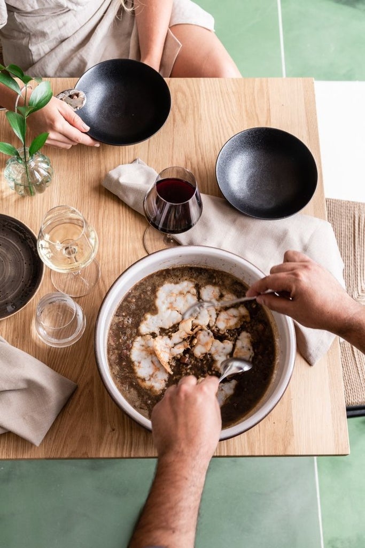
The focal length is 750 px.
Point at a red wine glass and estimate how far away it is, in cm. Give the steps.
Location: (170, 207)
Opposite edges: (152, 252), (185, 168)
Apparent size = sqrt((185 - 152)**2 + (252 - 168)**2) = 90 px
Physical size ~ 14.6 cm
Distance = focal length * physical size / apparent size = 750 * 14.6 / 90 = 121.7 cm
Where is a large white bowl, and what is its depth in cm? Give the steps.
Location: (208, 261)
Opposite edges: (114, 283), (292, 372)
Apparent size = sqrt((292 - 114)**2 + (372 - 283)**2) = 199 px
Physical size ~ 31.2 cm
Distance = focal length * physical size / apparent size = 750 * 31.2 / 199 = 117.6 cm
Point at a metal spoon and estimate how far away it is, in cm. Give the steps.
Location: (214, 305)
Opposite edges: (183, 314), (277, 293)
Apparent size = sqrt((277 - 183)**2 + (314 - 293)**2) = 96 px
Physical size ~ 15.7 cm
Distance = focal length * physical size / apparent size = 750 * 15.7 / 96 = 122.7 cm
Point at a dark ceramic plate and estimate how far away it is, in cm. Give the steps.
Location: (266, 173)
Opposite edges: (217, 159), (315, 187)
Apparent size = sqrt((315 - 217)**2 + (187 - 159)**2) = 102 px
Physical size ~ 18.3 cm
Distance = focal length * physical size / apparent size = 750 * 18.3 / 102 = 134.6 cm
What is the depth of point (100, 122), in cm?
138.0
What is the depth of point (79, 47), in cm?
161.7
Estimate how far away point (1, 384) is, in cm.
118.8
